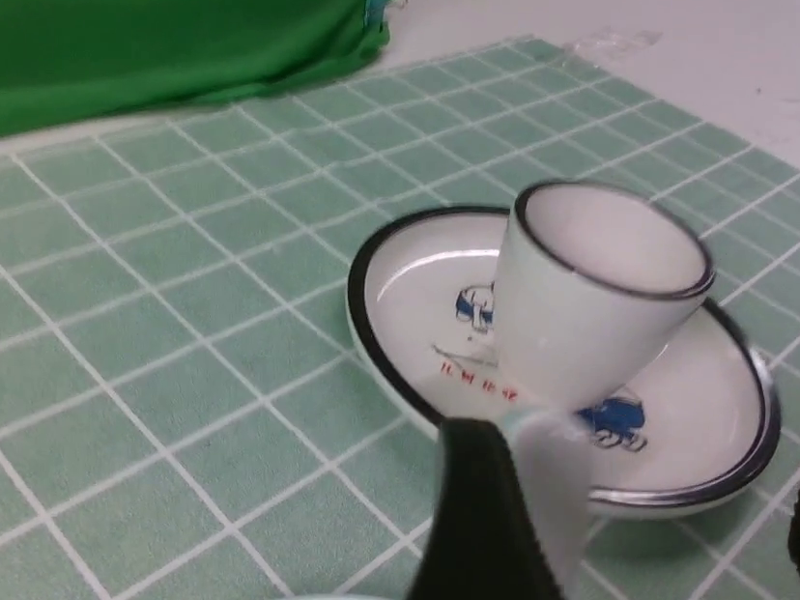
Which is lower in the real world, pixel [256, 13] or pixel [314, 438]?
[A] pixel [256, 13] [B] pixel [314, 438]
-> B
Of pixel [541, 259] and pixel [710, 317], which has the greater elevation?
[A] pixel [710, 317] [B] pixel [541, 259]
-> B
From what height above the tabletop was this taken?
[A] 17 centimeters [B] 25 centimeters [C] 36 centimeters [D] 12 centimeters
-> B
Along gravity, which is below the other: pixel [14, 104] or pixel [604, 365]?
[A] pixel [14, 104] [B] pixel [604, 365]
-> A
